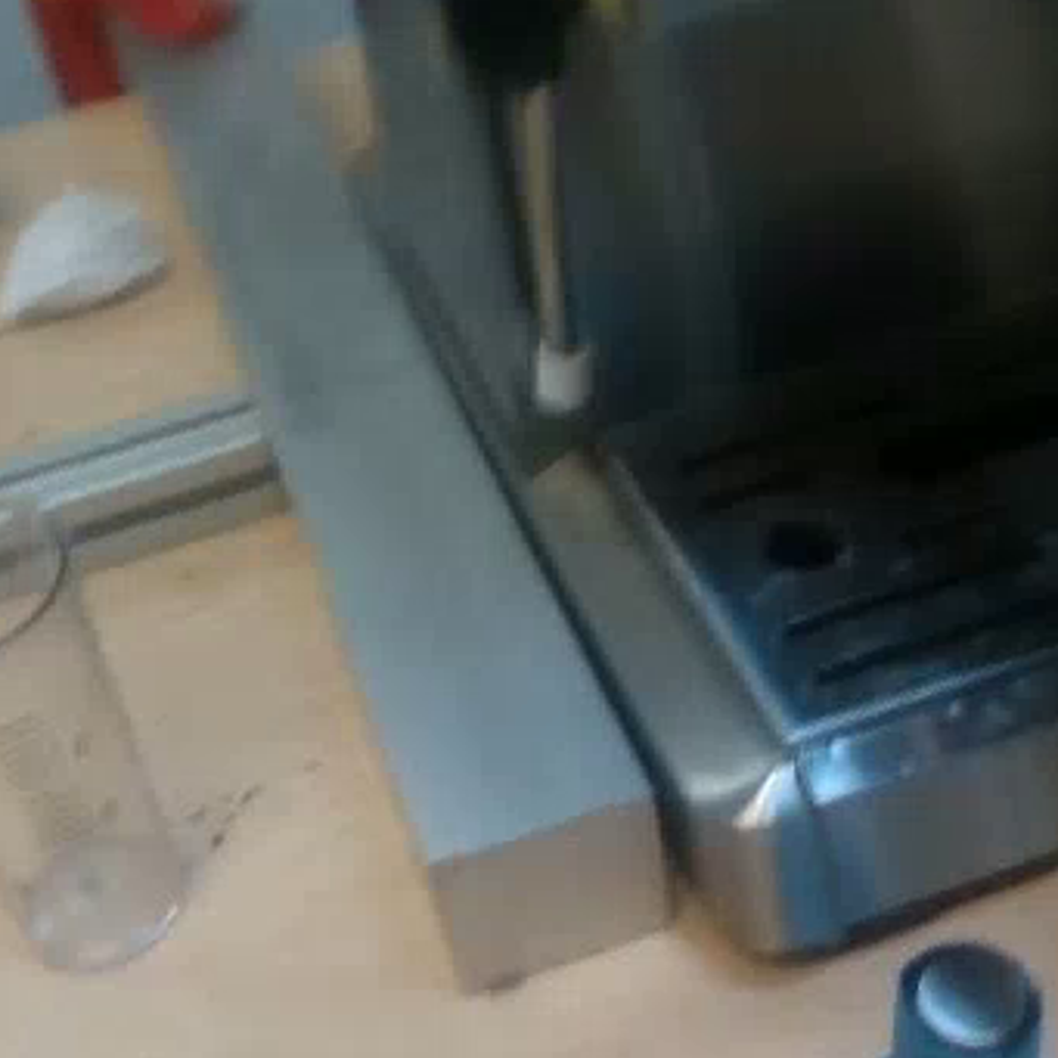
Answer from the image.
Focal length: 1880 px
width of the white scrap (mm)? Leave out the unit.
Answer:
38
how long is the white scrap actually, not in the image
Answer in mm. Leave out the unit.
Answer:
54
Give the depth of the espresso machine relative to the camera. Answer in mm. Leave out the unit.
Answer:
460
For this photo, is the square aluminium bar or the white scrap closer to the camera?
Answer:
square aluminium bar
